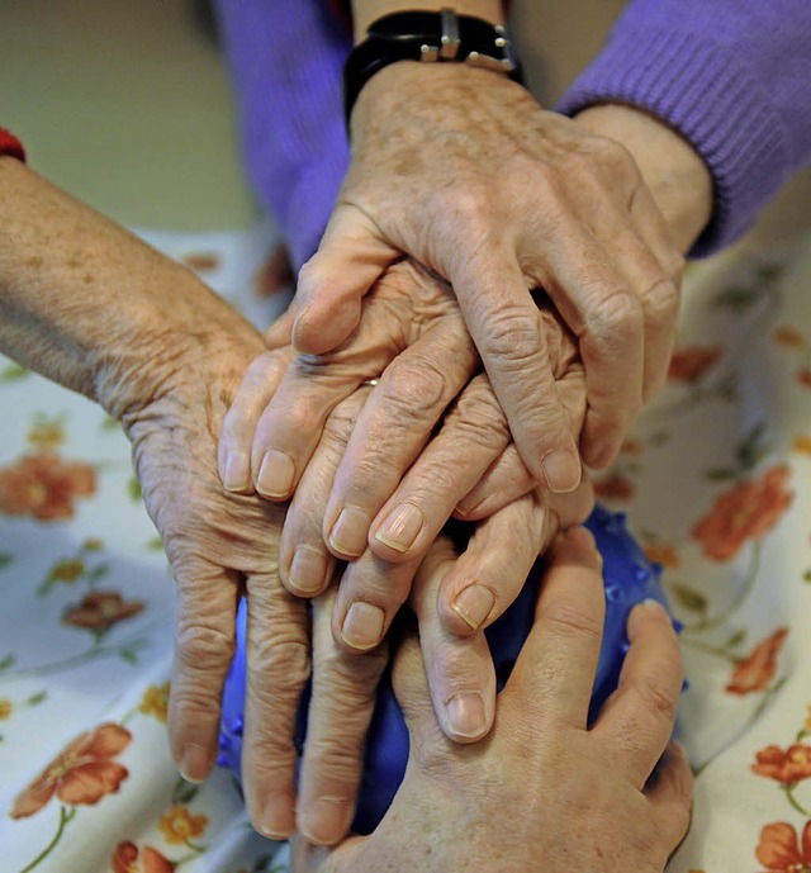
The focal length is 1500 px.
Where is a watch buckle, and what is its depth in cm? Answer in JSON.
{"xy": [445, 39], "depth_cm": 56.0}
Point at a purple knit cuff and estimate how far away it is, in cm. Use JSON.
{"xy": [698, 117], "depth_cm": 55.6}
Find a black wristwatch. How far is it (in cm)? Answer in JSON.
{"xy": [427, 47], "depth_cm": 56.0}
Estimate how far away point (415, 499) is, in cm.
46.8
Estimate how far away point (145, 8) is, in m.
0.742
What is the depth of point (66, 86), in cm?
74.6
